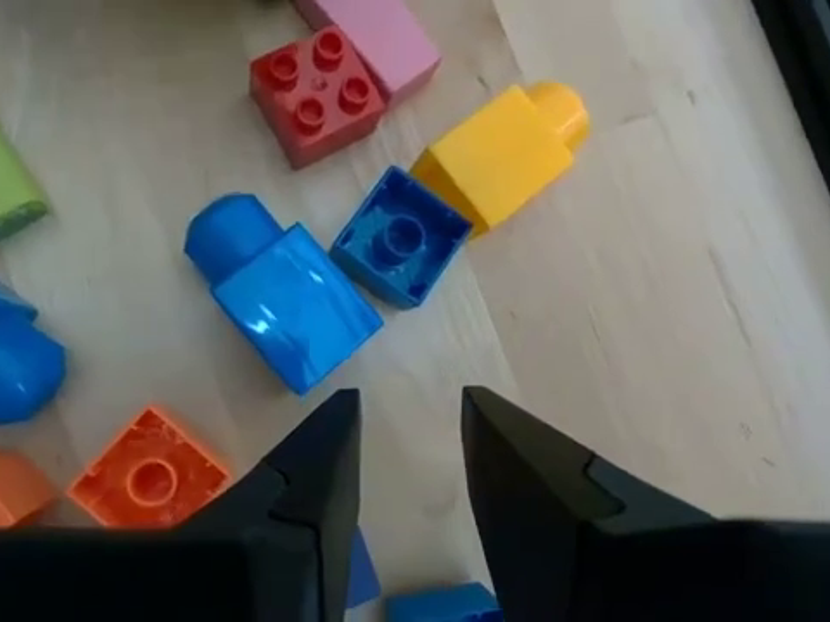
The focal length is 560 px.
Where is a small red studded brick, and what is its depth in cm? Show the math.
Pixel: (313, 92)
Opposite edges: (290, 44), (342, 148)
Span in pixels = sqrt((342 - 290)^2 + (148 - 44)^2) = 116 px
True span: about 3.4 cm
Depth = focal length * true span / span in pixels = 560 * 3.4 / 116 = 16.4 cm
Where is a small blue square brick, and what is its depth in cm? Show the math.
Pixel: (403, 235)
Opposite edges: (359, 210), (442, 272)
Span in pixels = sqrt((442 - 359)^2 + (272 - 210)^2) = 104 px
True span: about 3.2 cm
Depth = focal length * true span / span in pixels = 560 * 3.2 / 104 = 17.2 cm
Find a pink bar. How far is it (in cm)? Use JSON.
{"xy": [395, 45], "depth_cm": 18.2}
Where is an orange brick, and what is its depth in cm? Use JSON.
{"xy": [156, 476], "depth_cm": 15.2}
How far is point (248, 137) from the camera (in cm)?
18.6
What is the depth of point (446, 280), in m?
0.19
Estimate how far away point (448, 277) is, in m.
0.19
